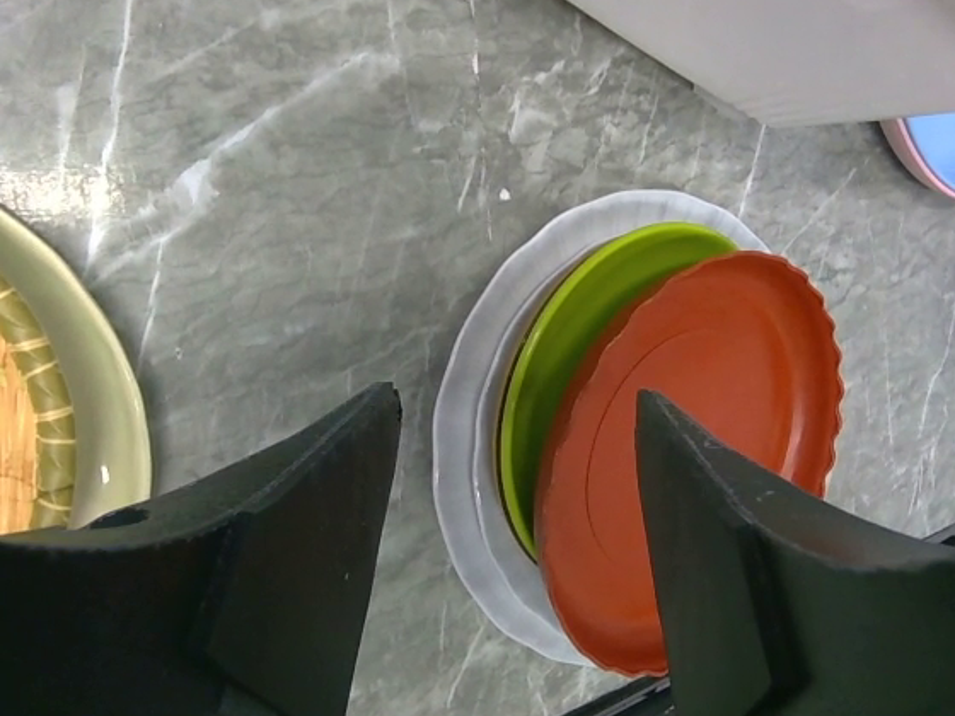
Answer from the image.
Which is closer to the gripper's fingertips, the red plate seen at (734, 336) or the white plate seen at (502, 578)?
The white plate.
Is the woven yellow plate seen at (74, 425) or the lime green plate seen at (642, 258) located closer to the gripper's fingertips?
The lime green plate.
